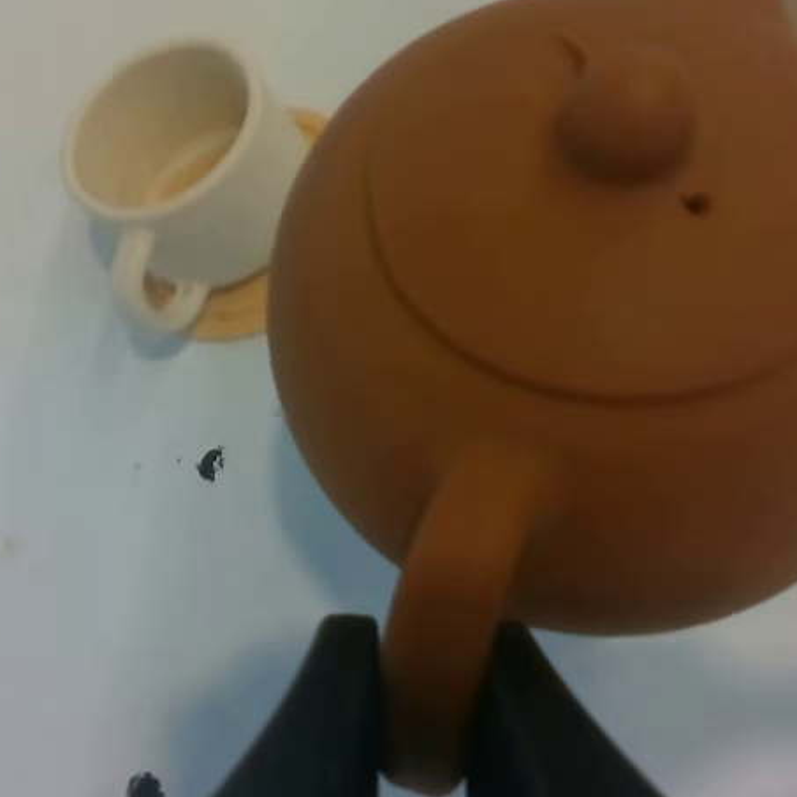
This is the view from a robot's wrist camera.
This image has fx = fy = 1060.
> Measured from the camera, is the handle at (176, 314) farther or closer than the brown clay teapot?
Farther.
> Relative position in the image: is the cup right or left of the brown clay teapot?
Left.
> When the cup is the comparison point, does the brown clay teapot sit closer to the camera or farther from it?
Closer.
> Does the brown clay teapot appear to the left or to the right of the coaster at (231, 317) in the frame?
Right.
